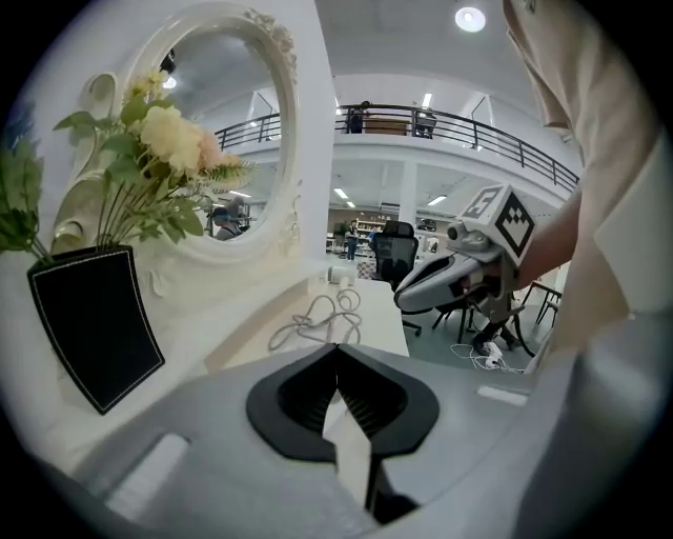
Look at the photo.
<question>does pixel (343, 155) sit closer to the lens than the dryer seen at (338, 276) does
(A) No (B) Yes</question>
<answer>A</answer>
